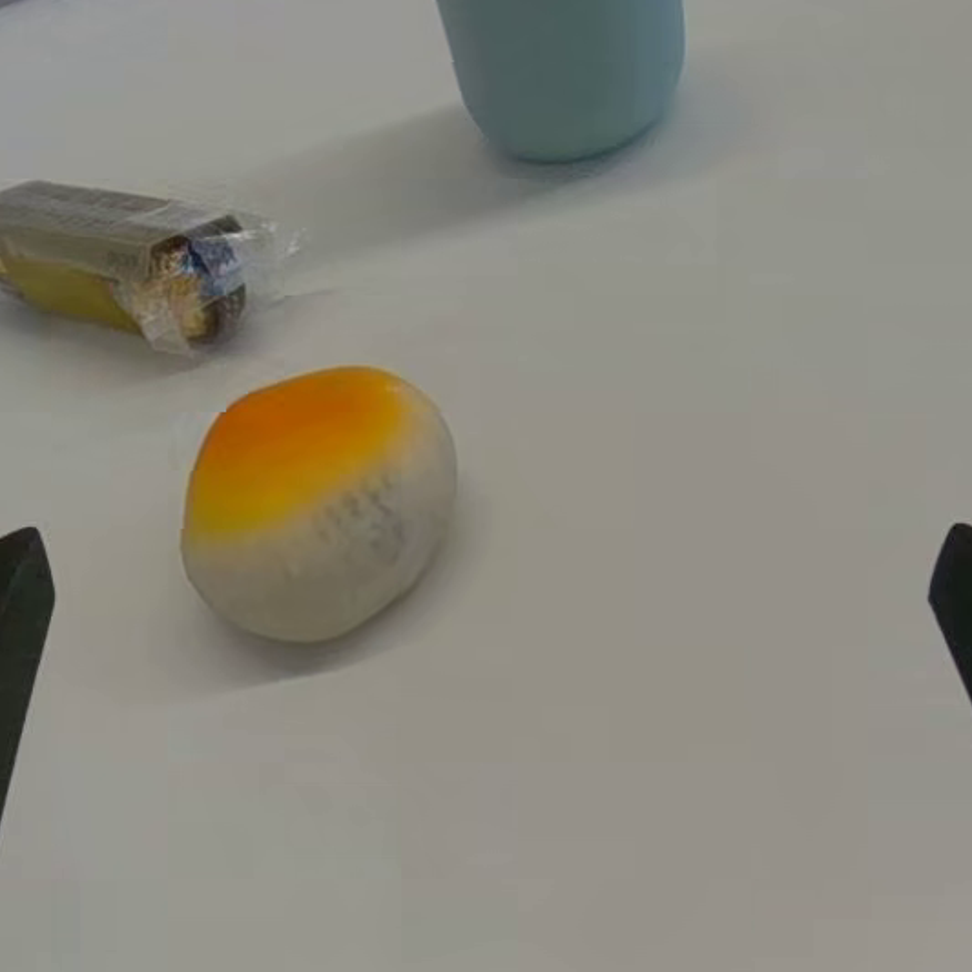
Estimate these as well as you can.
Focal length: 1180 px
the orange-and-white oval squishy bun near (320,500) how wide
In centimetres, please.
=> 5.8
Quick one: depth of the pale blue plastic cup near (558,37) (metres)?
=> 0.321
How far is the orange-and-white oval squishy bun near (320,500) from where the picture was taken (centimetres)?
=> 23.9
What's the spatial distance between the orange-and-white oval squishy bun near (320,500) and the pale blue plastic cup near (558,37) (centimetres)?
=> 16.9
